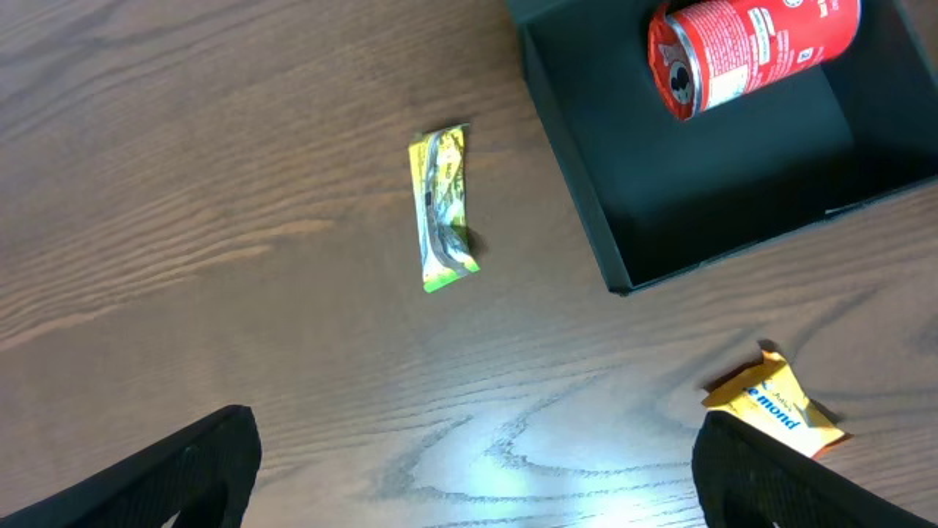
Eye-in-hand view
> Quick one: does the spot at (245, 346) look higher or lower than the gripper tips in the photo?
higher
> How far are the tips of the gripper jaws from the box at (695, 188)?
31.3 cm
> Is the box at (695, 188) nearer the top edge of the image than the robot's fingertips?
yes
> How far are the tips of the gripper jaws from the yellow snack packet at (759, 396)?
29.5 cm
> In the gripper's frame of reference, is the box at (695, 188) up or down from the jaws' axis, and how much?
3.1 cm down
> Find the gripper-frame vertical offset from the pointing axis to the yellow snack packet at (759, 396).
14.5 cm down
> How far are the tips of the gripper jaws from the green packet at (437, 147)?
28.3 cm
